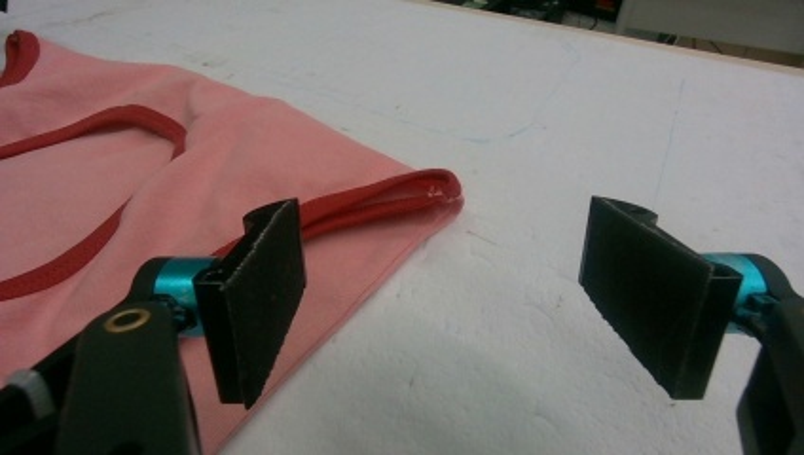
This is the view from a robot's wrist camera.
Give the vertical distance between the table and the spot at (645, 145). 0.000 m.
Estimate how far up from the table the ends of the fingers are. 0.039 m.
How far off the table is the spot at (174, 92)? 0.018 m.
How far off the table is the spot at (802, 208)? 0.000 m.
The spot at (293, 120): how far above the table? 0.017 m.
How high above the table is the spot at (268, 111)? 0.019 m.
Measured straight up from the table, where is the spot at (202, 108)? 0.020 m.
